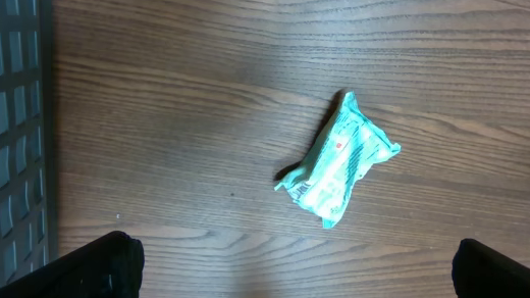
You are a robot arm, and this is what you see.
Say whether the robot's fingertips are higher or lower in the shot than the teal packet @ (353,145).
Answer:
lower
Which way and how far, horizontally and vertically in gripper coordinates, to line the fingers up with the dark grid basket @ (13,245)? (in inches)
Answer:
left 8.0 inches, then down 4.1 inches
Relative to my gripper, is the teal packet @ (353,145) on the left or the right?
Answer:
right
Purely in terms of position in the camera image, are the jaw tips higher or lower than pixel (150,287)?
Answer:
higher
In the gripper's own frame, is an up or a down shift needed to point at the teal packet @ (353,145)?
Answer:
down
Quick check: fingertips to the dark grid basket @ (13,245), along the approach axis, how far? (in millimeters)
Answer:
106 millimeters
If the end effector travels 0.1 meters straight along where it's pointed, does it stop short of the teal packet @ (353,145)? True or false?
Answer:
true
